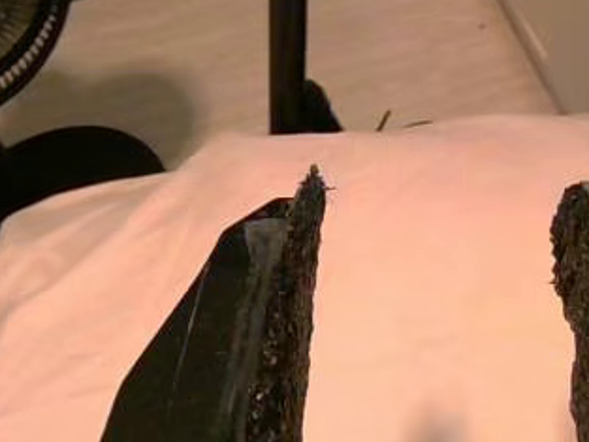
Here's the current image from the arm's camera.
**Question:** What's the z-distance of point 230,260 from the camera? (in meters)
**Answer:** 0.089 meters

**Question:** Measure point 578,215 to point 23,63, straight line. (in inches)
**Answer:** 29.2 inches

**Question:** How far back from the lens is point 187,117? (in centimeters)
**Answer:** 113.9 centimeters

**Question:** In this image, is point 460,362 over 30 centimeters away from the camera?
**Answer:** no

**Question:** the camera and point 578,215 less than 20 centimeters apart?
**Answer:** yes

